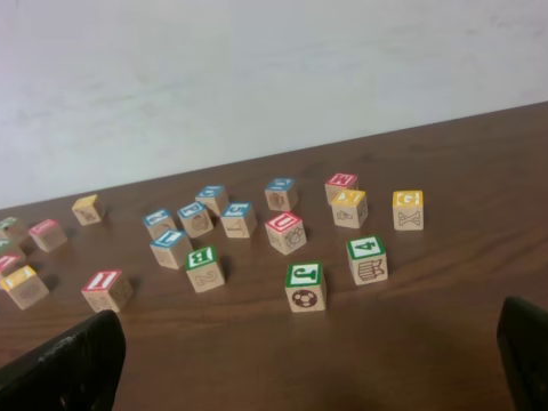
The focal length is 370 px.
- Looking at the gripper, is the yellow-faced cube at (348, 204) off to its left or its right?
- Right
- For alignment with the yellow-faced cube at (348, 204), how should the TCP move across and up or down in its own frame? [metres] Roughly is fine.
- 0.05 metres right, then 0.09 metres down
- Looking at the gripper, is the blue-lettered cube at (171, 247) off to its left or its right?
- Left
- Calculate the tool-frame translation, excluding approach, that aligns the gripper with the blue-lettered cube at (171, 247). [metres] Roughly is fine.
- 0.14 metres left, then 0.13 metres down
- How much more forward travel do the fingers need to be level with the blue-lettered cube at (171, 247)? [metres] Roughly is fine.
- 0.27 metres
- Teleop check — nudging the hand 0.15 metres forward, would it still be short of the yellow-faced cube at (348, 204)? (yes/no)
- Yes
